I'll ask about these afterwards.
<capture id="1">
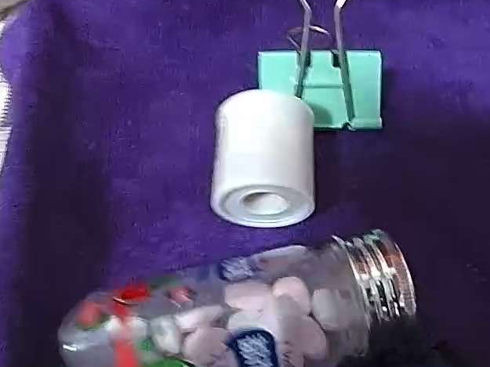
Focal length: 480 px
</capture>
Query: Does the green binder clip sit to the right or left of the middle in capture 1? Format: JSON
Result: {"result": "right"}
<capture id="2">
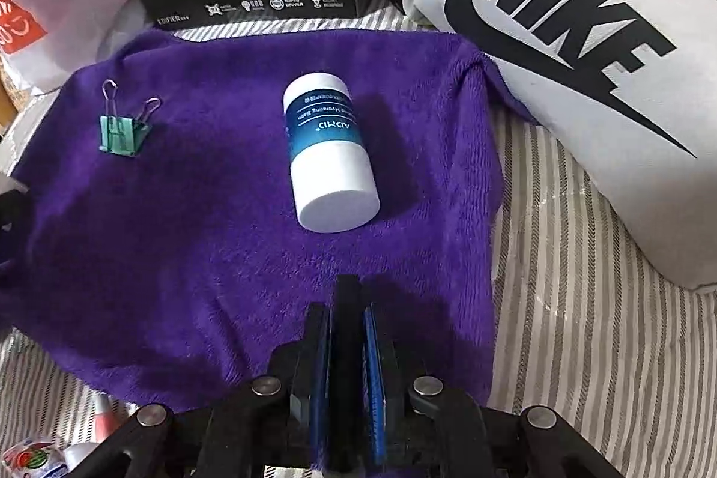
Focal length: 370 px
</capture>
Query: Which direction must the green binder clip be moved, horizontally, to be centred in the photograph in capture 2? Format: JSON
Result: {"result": "right"}
